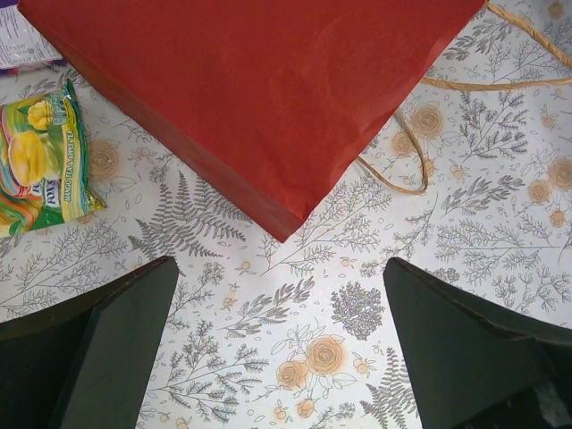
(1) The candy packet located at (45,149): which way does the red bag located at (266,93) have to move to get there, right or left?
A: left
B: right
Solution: A
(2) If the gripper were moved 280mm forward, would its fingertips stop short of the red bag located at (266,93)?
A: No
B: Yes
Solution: A
